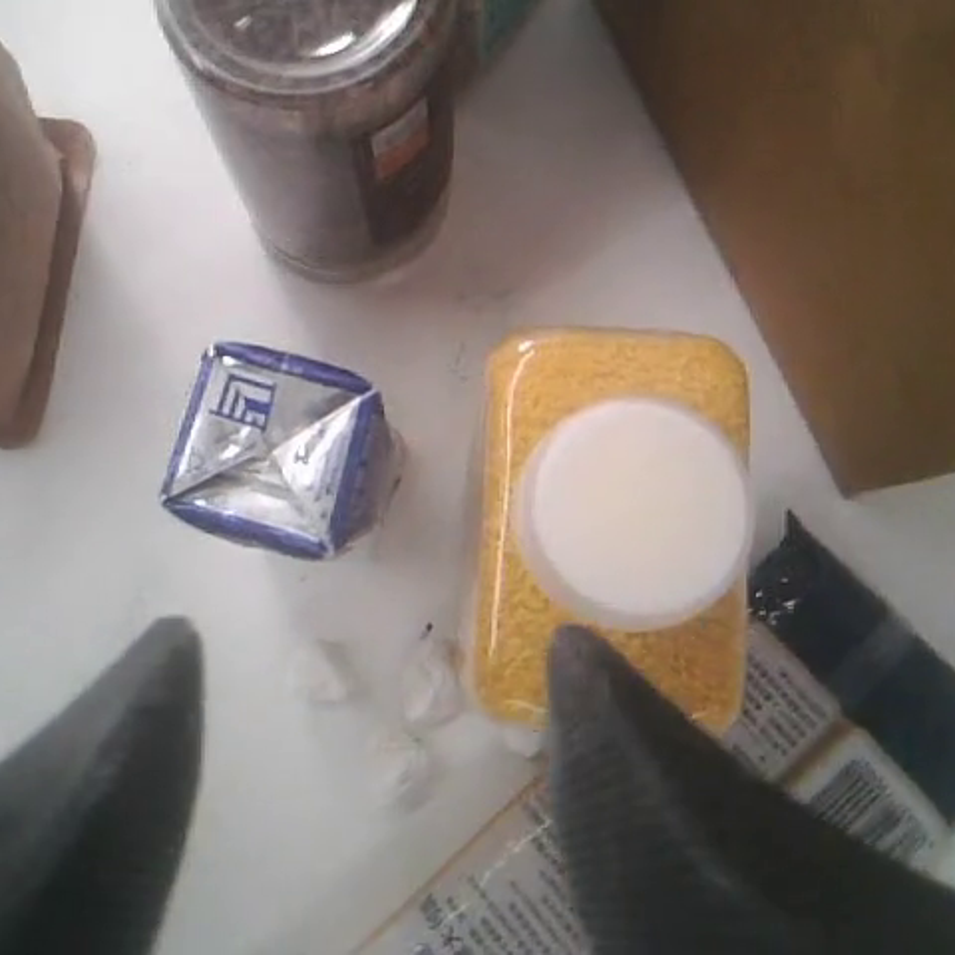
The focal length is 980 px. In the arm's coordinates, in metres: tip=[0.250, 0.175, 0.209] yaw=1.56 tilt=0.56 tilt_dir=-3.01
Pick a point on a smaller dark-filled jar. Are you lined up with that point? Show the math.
Smaller dark-filled jar: pixel (313, 122)
Spot straight below the gripper: (412, 654)
Offset right in the picture ≈ -0.021 m
Offset up in the picture ≈ 0.127 m
Picture right, in the arm's axes = (cos(yaw), sin(yaw)) = (cos(1.56), sin(1.56)) = (0.011, 1.000)
Picture up, in the arm's axes = (-sin(yaw), cos(yaw)) = (-1.000, 0.011)
Move = offset right * picture right + offset up * picture up = -0.021 * (0.011, 1.000) + 0.127 * (-1.000, 0.011) = (-0.127, -0.020) m
New position = tip + move = (0.250, 0.175) + (-0.127, -0.020) = (0.123, 0.155) m
Distance to move = sqrt((-0.127)^2 + (-0.020)^2) = 0.129 m
Lined up (within 0.02 m)? 0.129 >= 0.02, so no
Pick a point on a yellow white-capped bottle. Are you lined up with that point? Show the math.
Yellow white-capped bottle: pixel (613, 530)
Spot straight below the gripper: (412, 654)
Offset right in the picture ≈ 0.038 m
Offset up in the picture ≈ 0.024 m
Picture right, in the arm's axes = (cos(yaw), sin(yaw)) = (cos(1.56), sin(1.56)) = (0.011, 1.000)
Picture up, in the arm's axes = (-sin(yaw), cos(yaw)) = (-1.000, 0.011)
Move = offset right * picture right + offset up * picture up = 0.038 * (0.011, 1.000) + 0.024 * (-1.000, 0.011) = (-0.024, 0.038) m
New position = tip + move = (0.250, 0.175) + (-0.024, 0.038) = (0.226, 0.213) m
Distance to move = sqrt((-0.024)^2 + 0.038^2) = 0.045 m
Lined up (within 0.02 m)? 0.045 >= 0.02, so no
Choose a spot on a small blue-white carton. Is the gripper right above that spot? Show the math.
Small blue-white carton: pixel (273, 448)
Spot straight below the gripper: (412, 654)
Offset right in the picture ≈ -0.031 m
Offset up in the picture ≈ 0.050 m
Picture right, in the arm's axes = (cos(yaw), sin(yaw)) = (cos(1.56), sin(1.56)) = (0.011, 1.000)
Picture up, in the arm's axes = (-sin(yaw), cos(yaw)) = (-1.000, 0.011)
Move = offset right * picture right + offset up * picture up = -0.031 * (0.011, 1.000) + 0.050 * (-1.000, 0.011) = (-0.050, -0.030) m
New position = tip + move = (0.250, 0.175) + (-0.050, -0.030) = (0.200, 0.145) m
Distance to move = sqrt((-0.050)^2 + (-0.030)^2) = 0.058 m
Lined up (within 0.02 m)? 0.058 >= 0.02, so no
